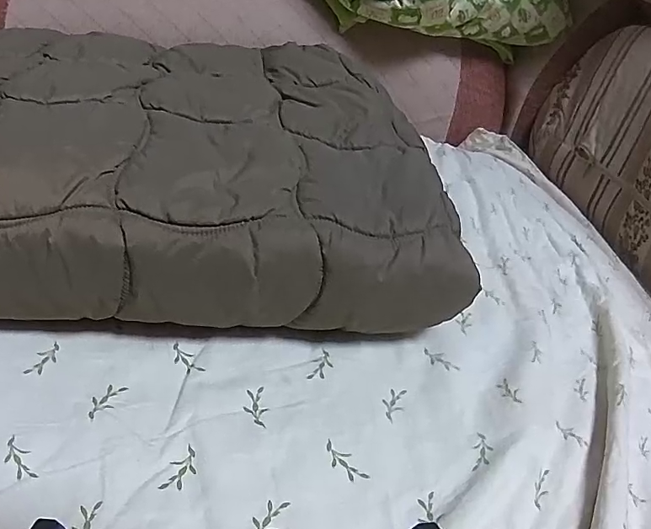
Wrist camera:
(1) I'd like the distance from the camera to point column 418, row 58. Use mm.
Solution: I'd say 692 mm.
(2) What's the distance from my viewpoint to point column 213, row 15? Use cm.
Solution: The camera is 62.0 cm from point column 213, row 15.
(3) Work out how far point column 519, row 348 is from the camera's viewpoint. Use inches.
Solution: I'd estimate 13.8 in.
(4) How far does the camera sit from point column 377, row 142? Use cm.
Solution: Approximately 36.2 cm.
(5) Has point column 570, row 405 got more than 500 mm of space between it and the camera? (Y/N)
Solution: N
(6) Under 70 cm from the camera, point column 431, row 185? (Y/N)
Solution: Y
